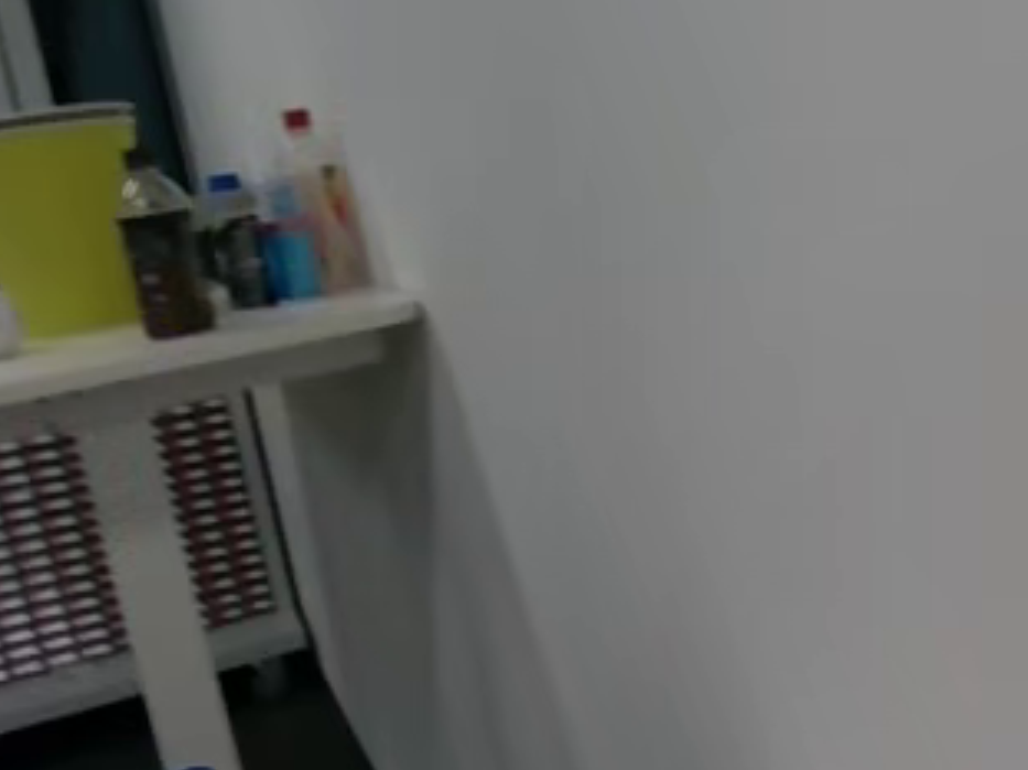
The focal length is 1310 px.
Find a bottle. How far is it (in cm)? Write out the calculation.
Location: (157, 229)
Edge pixels: (127, 248), (192, 235)
Size in pixels = sqrt((192 - 127)^2 + (248 - 235)^2) = 66 px
True size: about 6.2 cm
Distance = focal length * true size / size in pixels = 1310 * 6.2 / 66 = 123.1 cm
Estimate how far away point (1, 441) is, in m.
1.220
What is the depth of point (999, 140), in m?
0.459
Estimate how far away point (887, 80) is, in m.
0.511
